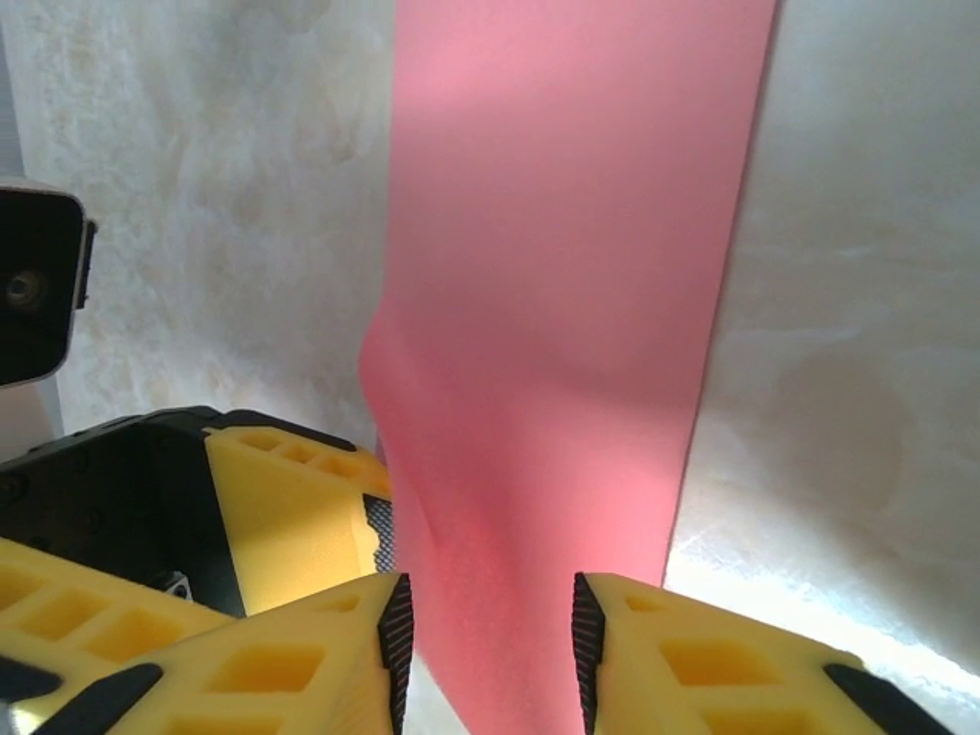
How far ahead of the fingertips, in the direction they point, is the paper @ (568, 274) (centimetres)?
5.6 cm
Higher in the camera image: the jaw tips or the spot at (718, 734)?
the jaw tips
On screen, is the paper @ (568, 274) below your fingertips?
no
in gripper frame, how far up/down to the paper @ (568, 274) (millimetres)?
36 mm up
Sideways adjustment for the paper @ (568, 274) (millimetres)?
16 mm right
